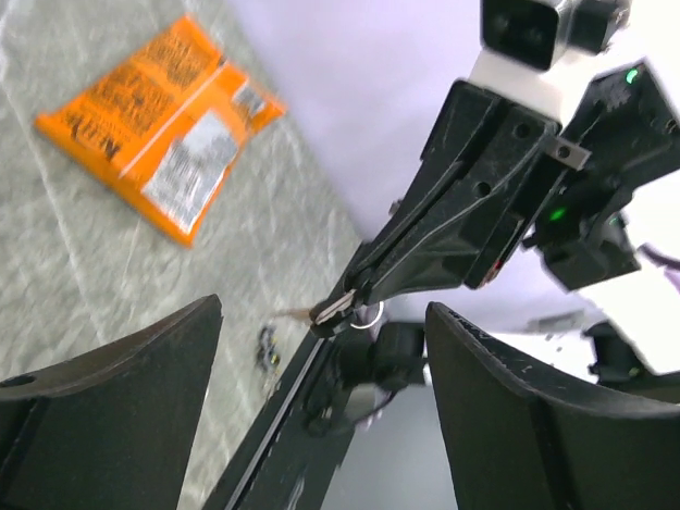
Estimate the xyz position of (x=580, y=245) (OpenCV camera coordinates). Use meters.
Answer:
(0.171, -0.007, 0.301)

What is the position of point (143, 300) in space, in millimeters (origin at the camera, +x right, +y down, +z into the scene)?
(-194, 45, 417)

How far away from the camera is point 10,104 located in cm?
36.3

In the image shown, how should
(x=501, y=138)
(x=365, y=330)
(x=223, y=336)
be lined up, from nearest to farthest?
(x=501, y=138) < (x=223, y=336) < (x=365, y=330)

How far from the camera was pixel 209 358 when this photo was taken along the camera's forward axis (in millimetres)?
139

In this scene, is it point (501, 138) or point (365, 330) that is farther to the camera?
point (365, 330)

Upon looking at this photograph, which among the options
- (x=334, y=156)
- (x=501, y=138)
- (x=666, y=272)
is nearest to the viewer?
(x=501, y=138)

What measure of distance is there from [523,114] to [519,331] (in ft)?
2.40

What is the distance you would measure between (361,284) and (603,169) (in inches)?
7.20

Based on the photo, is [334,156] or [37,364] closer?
[37,364]

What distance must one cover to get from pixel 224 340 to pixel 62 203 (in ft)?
0.70

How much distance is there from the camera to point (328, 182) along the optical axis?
29.71 inches

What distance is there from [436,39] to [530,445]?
0.66 metres

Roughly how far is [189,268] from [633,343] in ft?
1.51

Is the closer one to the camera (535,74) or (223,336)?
(535,74)

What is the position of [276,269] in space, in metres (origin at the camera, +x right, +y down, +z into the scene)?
(-0.087, 0.019, 0.587)

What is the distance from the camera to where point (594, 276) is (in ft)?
1.04

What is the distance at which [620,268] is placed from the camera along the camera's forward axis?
320 mm

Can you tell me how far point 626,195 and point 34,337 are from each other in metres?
0.45

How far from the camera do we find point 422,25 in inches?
24.04

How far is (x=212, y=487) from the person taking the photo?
1.399ft

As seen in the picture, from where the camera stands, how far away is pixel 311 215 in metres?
0.69

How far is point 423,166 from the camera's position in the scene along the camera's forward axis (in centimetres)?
22.4
